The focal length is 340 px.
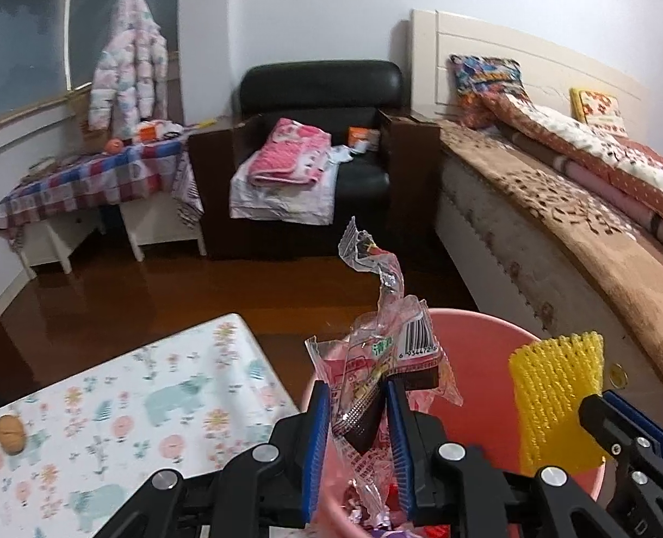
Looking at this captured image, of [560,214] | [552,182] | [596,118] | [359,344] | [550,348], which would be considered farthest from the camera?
[596,118]

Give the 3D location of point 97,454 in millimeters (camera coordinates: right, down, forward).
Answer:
(-205, 147, 200)

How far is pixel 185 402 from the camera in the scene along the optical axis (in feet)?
0.823

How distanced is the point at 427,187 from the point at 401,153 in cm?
16.5

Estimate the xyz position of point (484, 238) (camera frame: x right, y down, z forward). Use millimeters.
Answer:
(418, -92, 854)

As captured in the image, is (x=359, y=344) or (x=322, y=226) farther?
(x=322, y=226)

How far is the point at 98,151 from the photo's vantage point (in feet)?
4.331

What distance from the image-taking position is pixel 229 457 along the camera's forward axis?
21.0 cm

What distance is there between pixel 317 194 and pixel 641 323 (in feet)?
3.305

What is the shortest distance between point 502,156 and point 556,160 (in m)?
0.174

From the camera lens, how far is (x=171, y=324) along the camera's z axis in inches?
42.37

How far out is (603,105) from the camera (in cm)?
129.0

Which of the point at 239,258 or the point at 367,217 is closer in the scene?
the point at 367,217

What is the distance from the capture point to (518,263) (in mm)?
676

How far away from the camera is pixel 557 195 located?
631mm

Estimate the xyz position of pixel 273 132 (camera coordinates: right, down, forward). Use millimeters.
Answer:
(-254, -586, 1339)

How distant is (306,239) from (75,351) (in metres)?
1.014

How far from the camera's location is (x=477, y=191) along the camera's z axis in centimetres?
89.0

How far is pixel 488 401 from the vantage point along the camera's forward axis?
0.292 m

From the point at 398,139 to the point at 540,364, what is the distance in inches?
41.59

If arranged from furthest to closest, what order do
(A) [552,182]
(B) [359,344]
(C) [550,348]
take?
(A) [552,182], (C) [550,348], (B) [359,344]

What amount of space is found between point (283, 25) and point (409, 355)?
189.5 centimetres

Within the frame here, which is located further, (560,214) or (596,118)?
(596,118)
